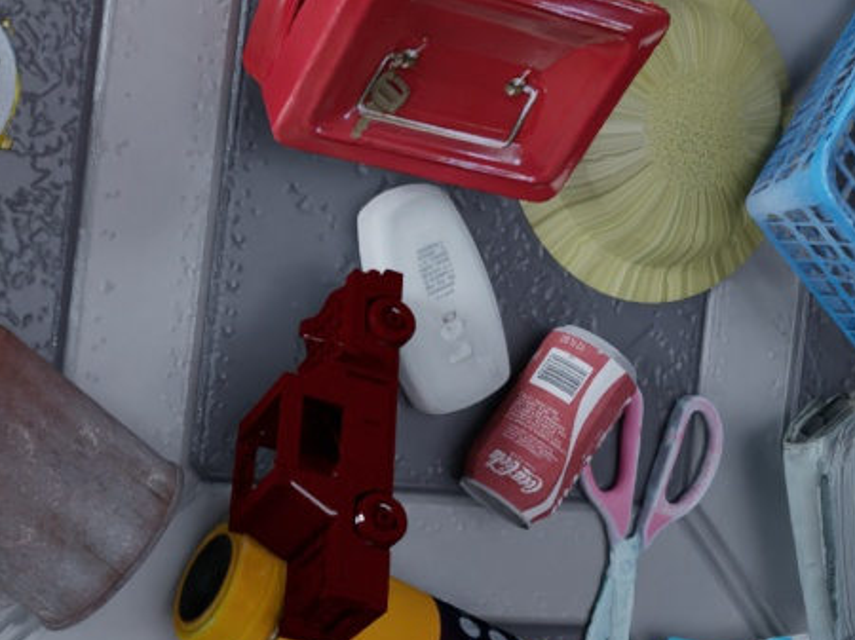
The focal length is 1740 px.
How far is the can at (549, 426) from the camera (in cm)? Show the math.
Edges: (549, 330), (549, 515)
True size ≈ 9.3 cm
Apparent size = 515 - 330 = 185 px
Depth = focal length · true size / apparent size = 1740 · 9.3 / 185 = 87.5 cm
